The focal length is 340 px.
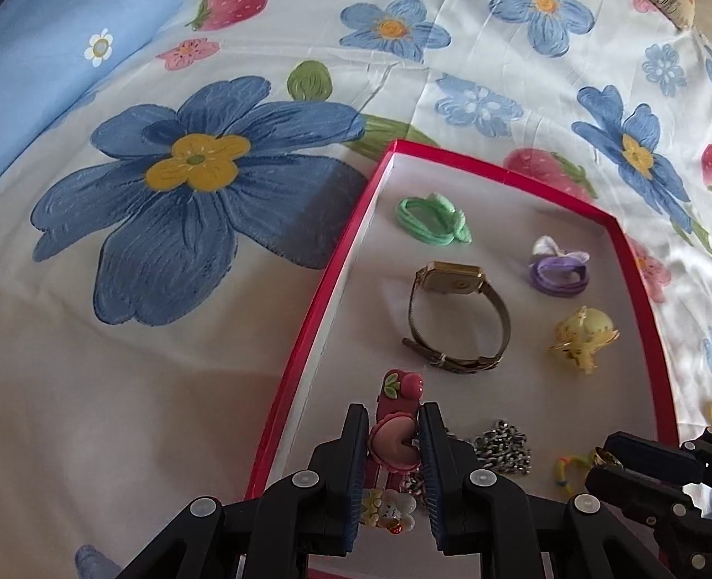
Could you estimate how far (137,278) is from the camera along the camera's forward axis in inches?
6.62

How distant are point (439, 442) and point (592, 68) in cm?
58.4

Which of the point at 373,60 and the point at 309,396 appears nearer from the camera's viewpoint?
the point at 309,396

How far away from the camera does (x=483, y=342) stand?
0.589 ft

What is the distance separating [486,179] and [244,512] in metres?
0.279

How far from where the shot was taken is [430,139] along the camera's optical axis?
31.1cm

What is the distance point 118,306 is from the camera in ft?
0.514

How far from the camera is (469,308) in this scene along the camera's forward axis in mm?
192

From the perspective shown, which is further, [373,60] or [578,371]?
[373,60]

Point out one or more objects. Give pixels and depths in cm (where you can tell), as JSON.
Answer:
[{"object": "silver chain", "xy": [504, 446]}, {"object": "gold watch", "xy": [456, 313], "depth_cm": 18.9}, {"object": "red-rimmed box", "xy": [327, 280], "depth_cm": 16.5}, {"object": "purple hair tie", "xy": [560, 269]}, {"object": "green hair tie", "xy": [432, 220]}, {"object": "pink hair clip", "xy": [390, 437], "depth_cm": 10.8}]

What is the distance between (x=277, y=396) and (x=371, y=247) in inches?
4.62

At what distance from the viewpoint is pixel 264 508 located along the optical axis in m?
0.064

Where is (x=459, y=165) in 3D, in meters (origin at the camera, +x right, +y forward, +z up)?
(0.083, 0.262, 0.104)

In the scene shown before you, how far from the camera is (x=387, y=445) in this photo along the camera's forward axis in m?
0.107

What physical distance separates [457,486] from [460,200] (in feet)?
0.745

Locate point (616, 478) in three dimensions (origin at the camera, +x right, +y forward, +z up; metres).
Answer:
(0.109, 0.097, -0.078)

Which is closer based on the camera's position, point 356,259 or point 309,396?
point 309,396

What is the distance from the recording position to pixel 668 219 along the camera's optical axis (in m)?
0.324
